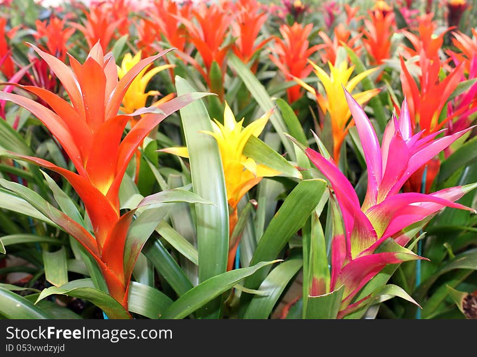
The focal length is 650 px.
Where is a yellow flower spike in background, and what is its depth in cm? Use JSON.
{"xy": [236, 163], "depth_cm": 73.2}
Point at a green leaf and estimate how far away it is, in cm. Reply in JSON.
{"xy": [206, 190], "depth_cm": 73.7}
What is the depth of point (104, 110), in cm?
64.8
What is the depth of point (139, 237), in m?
0.711
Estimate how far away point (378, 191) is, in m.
0.657
